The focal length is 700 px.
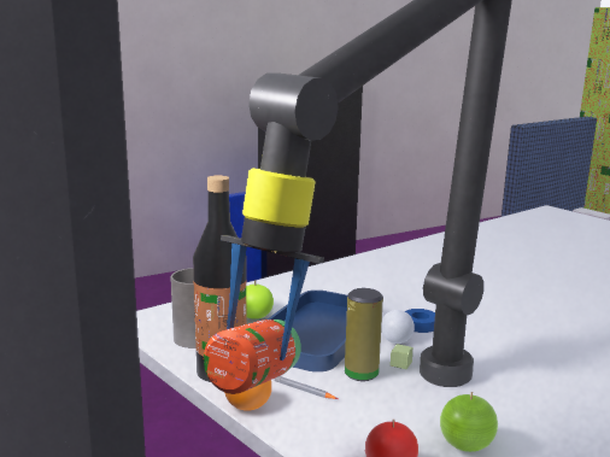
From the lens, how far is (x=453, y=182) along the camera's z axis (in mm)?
982

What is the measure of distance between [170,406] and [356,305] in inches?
74.43

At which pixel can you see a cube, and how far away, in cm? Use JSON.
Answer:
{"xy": [402, 356], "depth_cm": 108.0}

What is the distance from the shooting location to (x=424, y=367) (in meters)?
1.043

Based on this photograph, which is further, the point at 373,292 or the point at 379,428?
the point at 373,292

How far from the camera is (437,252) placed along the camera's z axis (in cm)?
164.7

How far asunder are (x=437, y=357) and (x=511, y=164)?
1.811m

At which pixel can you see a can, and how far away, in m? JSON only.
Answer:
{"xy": [363, 334], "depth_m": 1.020}

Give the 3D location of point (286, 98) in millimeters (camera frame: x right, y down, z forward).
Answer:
(-18, -127, 689)

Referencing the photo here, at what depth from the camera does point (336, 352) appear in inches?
42.79

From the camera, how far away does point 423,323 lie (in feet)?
3.969

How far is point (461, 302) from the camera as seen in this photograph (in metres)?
0.983

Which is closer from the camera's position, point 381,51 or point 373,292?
point 381,51

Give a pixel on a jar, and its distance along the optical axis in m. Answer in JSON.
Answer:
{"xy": [248, 356], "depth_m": 0.694}

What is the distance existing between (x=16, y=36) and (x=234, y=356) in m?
0.504

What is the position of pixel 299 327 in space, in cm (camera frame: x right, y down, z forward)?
(-0.9, 17.3, 122.3)

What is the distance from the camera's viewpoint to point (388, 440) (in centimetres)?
80.4

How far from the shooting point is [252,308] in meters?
1.231

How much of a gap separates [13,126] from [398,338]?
95.6 cm
